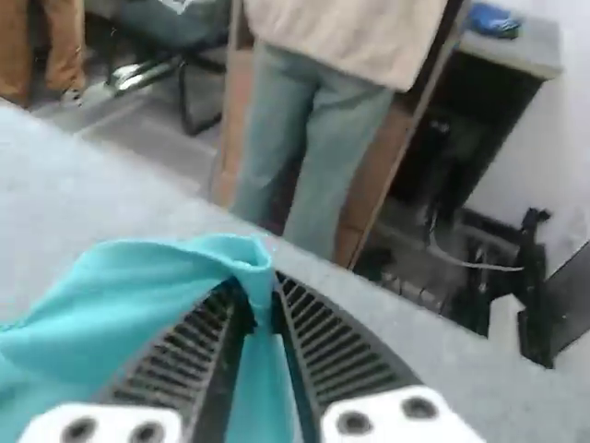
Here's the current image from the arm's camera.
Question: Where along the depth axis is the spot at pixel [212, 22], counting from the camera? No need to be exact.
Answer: ~170 cm.

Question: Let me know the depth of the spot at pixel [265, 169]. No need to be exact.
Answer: ~114 cm.

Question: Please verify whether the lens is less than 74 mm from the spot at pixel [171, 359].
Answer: No.

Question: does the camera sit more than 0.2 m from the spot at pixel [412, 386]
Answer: No.

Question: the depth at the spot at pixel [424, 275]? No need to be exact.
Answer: ~164 cm.

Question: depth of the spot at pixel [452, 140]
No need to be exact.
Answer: ~169 cm.

